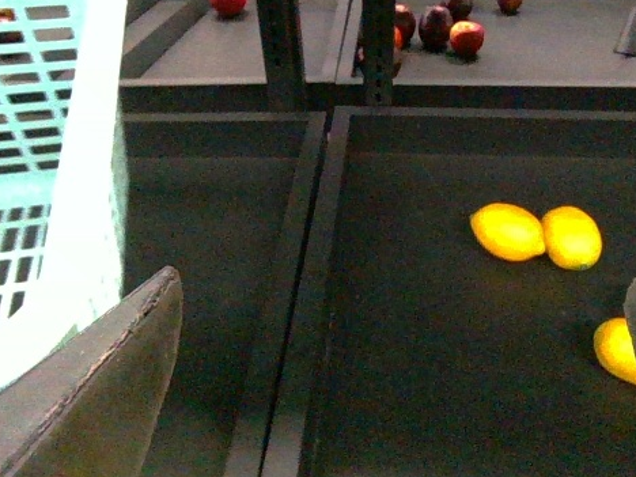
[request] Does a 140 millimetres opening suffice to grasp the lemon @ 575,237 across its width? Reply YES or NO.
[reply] YES
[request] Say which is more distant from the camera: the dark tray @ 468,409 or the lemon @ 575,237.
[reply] the lemon
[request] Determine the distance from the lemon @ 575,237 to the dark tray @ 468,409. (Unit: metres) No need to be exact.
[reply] about 0.25 metres
